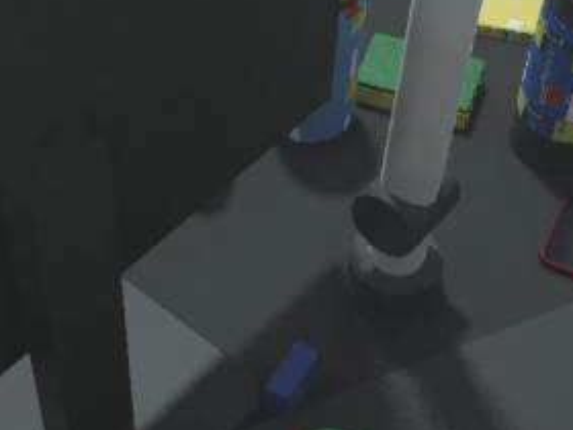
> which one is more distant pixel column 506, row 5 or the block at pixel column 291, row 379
Pixel column 506, row 5.
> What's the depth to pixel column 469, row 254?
About 98.1 centimeters.
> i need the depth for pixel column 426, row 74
About 76.9 centimeters.
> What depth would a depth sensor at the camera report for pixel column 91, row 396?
About 79.2 centimeters.
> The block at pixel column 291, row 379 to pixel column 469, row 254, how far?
About 19.2 centimeters.
